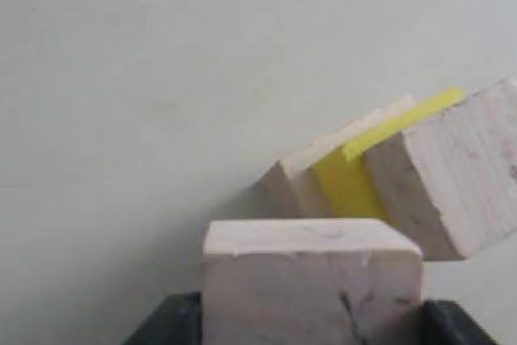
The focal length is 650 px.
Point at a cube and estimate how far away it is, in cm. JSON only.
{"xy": [311, 300], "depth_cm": 11.3}
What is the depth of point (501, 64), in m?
0.447
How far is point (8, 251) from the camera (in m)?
0.368
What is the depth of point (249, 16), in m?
0.417
